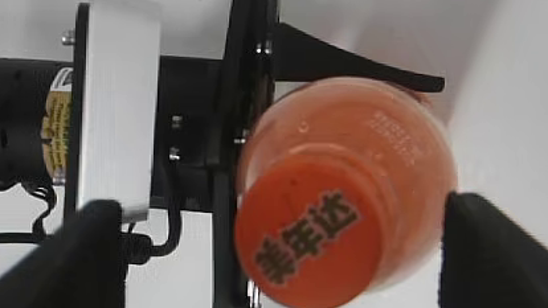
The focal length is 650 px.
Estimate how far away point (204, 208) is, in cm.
26.7
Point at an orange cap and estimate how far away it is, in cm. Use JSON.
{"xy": [309, 239], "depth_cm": 12.0}
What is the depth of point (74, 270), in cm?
9.5
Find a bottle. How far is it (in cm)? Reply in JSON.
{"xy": [347, 179], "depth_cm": 12.2}
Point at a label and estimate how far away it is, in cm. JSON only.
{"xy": [56, 120], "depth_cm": 26.4}
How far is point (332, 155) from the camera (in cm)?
13.3
